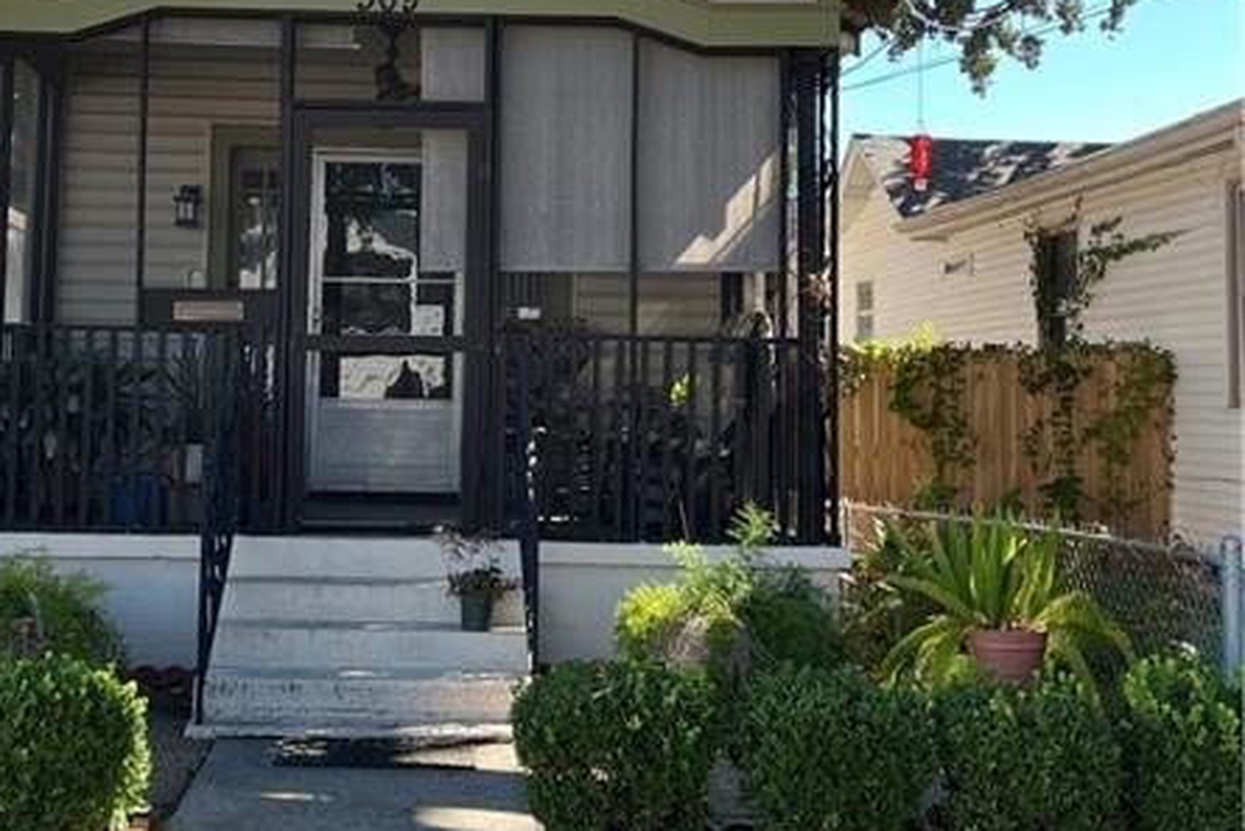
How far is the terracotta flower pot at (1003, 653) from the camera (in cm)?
716.8
